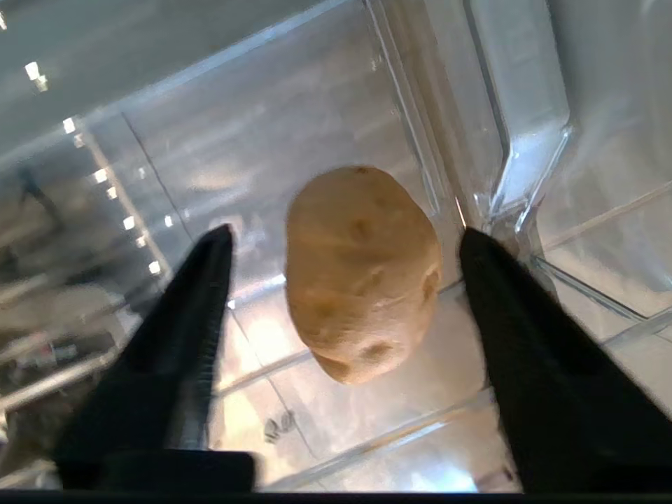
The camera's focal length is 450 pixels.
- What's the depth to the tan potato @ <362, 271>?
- It's 16.2 centimeters away.
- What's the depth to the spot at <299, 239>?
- It's 17.1 centimeters away.
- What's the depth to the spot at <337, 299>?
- It's 16.6 centimeters away.
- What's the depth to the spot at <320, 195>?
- It's 17.1 centimeters away.
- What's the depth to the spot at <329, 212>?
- It's 16.7 centimeters away.
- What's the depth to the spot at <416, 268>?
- It's 16.7 centimeters away.
